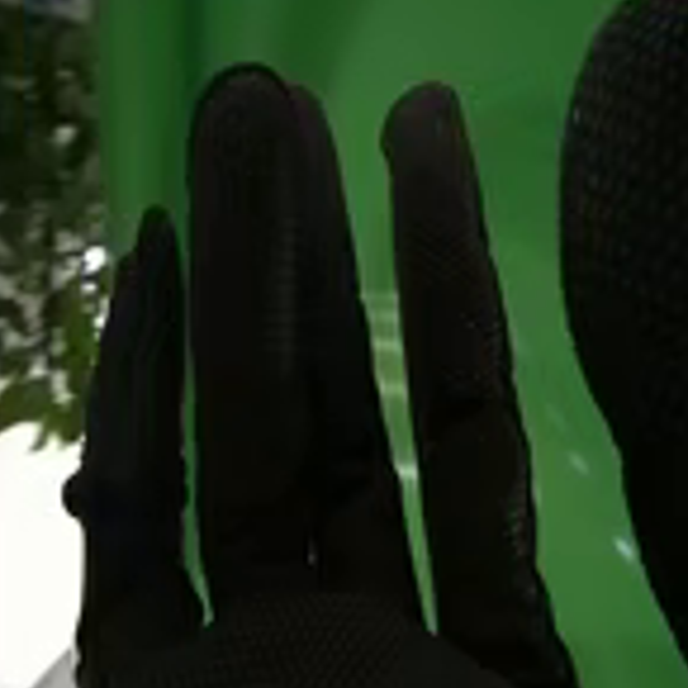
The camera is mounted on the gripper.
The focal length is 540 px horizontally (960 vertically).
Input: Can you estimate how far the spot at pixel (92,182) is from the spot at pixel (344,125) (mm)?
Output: 1888 mm.
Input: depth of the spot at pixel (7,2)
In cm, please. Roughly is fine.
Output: 243 cm.
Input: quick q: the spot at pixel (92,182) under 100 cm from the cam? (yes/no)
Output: No.
